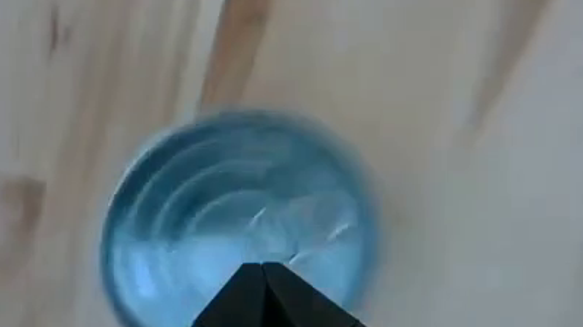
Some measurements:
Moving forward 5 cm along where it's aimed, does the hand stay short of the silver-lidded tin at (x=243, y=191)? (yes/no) Yes
